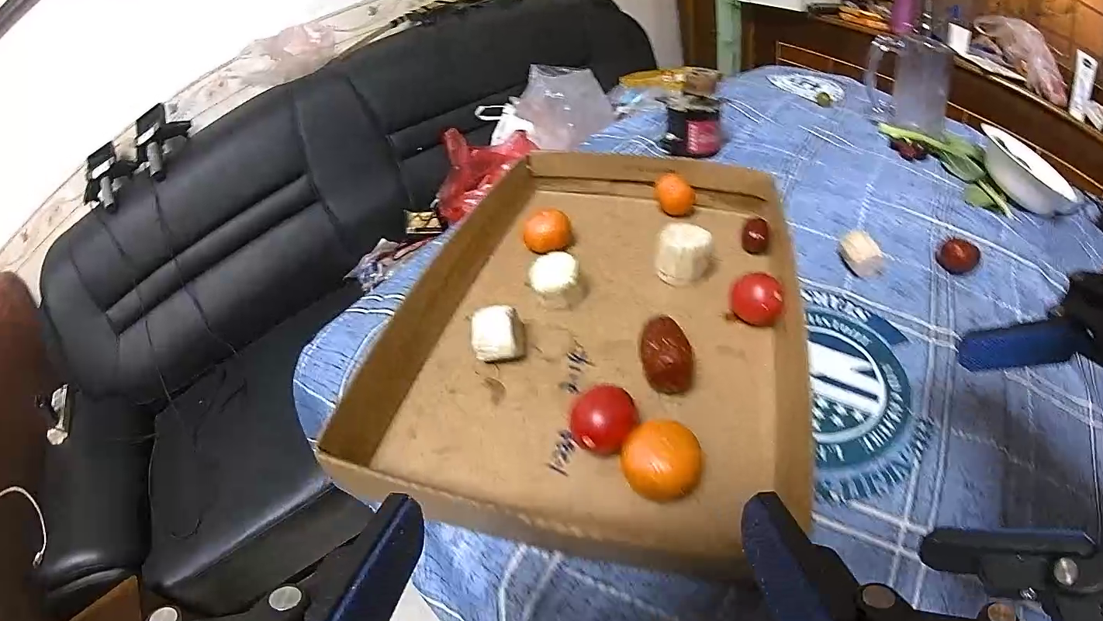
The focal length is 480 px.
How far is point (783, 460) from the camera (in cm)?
19.5
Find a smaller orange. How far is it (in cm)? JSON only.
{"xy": [547, 230], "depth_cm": 30.8}
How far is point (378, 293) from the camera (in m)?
0.33
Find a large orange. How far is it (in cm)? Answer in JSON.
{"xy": [663, 462], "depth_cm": 18.3}
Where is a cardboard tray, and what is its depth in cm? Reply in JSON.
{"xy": [430, 423], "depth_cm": 23.5}
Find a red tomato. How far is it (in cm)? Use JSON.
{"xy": [603, 416], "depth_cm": 19.9}
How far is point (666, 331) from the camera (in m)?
0.23
